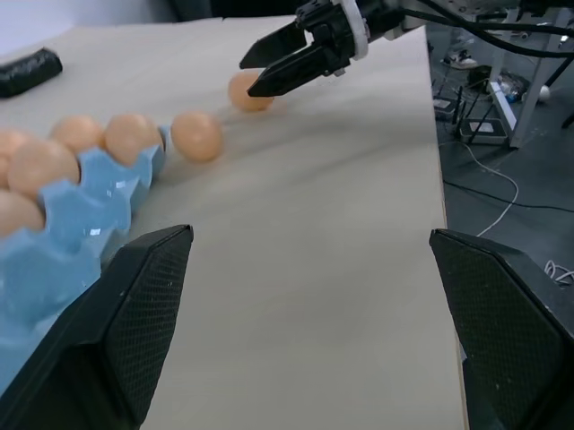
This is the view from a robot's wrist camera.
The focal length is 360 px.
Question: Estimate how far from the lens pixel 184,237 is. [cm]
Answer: Maybe 9.6 cm.

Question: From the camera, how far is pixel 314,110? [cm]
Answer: Roughly 35.2 cm.

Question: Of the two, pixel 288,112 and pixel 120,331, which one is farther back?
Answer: Pixel 288,112, by depth.

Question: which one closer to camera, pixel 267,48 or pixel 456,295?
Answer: That would be pixel 456,295.

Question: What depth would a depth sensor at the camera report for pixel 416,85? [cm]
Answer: About 37.3 cm from the camera.

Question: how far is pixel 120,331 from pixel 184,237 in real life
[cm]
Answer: The distance is about 3.8 cm.

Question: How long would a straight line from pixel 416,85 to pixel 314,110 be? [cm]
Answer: It comes to 11.7 cm.

